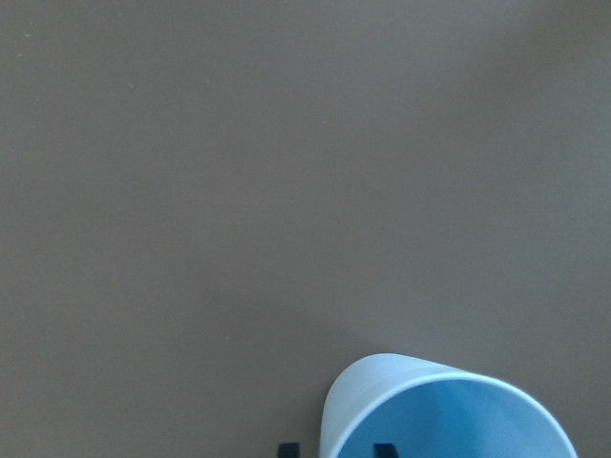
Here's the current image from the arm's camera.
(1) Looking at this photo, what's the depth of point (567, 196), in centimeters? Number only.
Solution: 21.9
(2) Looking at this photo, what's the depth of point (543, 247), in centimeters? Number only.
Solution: 21.5
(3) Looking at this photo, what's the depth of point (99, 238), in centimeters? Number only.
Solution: 20.2
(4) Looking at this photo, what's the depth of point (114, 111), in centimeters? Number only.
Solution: 20.8
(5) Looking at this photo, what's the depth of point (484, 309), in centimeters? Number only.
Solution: 21.1
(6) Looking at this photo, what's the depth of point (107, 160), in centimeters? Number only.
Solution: 20.6
